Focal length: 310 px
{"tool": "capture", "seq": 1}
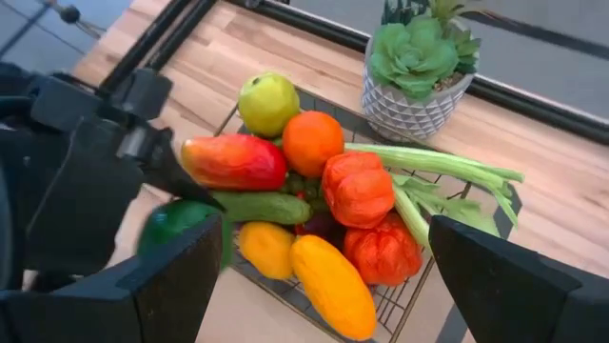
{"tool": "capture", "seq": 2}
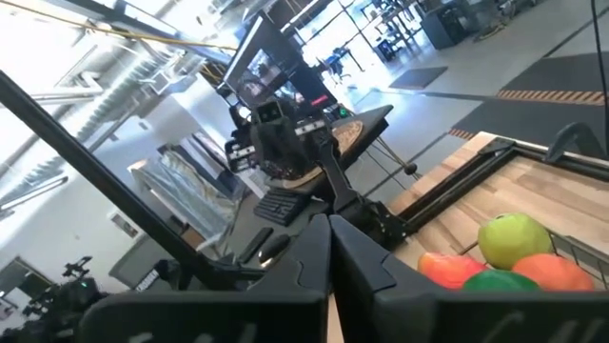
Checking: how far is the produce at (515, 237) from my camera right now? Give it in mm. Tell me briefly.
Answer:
Depth: 356 mm.
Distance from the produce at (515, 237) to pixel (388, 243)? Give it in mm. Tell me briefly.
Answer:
roughly 389 mm
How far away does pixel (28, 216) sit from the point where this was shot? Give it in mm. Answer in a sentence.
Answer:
The camera is 4005 mm from pixel (28, 216).
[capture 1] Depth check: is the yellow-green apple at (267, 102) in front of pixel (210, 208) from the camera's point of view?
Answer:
no
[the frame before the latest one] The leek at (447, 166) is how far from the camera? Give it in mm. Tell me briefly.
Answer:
Looks like 303 mm.
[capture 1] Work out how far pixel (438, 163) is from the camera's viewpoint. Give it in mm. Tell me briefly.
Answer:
307 mm from the camera.
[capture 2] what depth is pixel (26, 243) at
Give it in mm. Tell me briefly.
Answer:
Close to 3981 mm.
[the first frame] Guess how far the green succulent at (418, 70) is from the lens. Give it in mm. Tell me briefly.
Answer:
Close to 340 mm.
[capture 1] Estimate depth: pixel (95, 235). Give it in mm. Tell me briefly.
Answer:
About 163 mm.
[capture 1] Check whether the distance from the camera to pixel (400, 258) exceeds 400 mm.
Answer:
no
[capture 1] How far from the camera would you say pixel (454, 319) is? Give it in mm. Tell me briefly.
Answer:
Depth: 384 mm.
